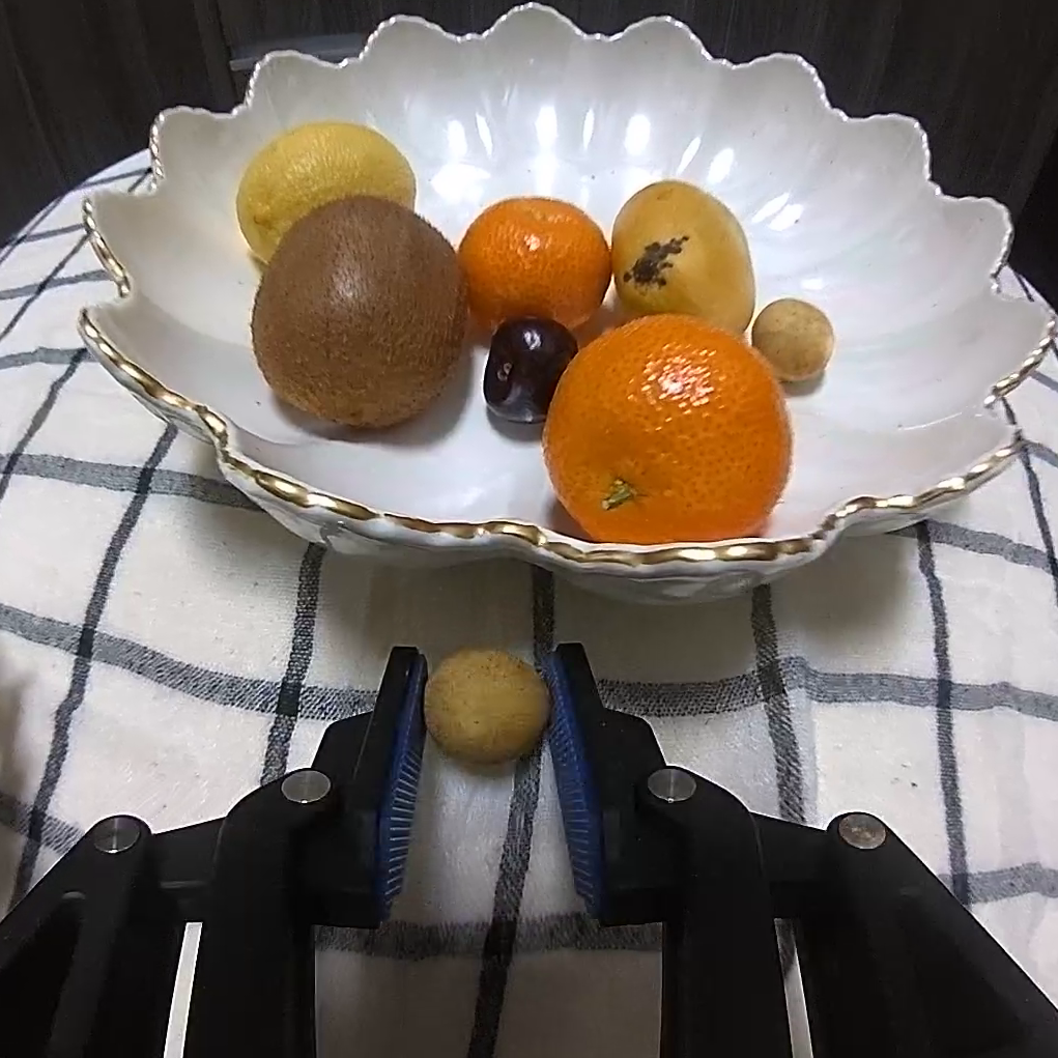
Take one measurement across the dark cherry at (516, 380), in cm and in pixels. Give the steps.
True span ≈ 2.9 cm
Edge pixels: (498, 419), (546, 319)
Span in pixels = √((546 − 498)² + (419 − 319)²) = 111 px
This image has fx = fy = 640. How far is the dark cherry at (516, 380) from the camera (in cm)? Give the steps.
Depth = focal length × true span ÷ span in pixels = 640 × 2.9 ÷ 111 = 16.7 cm
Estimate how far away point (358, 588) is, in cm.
15.6
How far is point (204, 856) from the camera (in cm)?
6.7
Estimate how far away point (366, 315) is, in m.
0.144
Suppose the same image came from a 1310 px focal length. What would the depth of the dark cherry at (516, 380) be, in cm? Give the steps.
Depth = focal length × true span ÷ span in pixels = 1310 × 2.9 ÷ 111 = 34.2 cm
